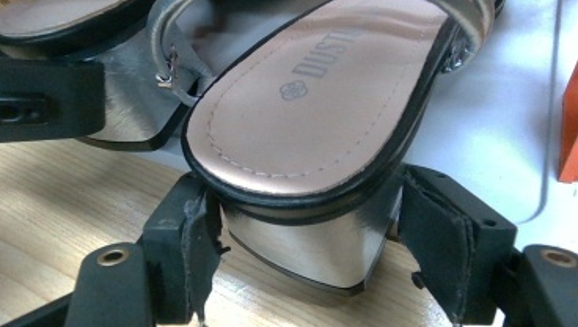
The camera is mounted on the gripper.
Operator: From the camera, how far is pixel (x=398, y=62)? No need to be exact. Don't use digits.
Robot: Eight centimetres.
Operator: From the camera, how far is the beige printed insole at (x=319, y=109)? No need to be exact. Don't use digits.
Robot: Seven centimetres.
Operator: From the camera, how far is pixel (x=497, y=195)? No need to be exact. Don't use digits.
Robot: Eleven centimetres.
Operator: From the camera, how far is pixel (x=486, y=153)? No need to be exact. Don't use digits.
Robot: Twelve centimetres.
Operator: From the camera, how far is pixel (x=25, y=233)? No need to be exact. Don't use digits.
Robot: Fifteen centimetres.
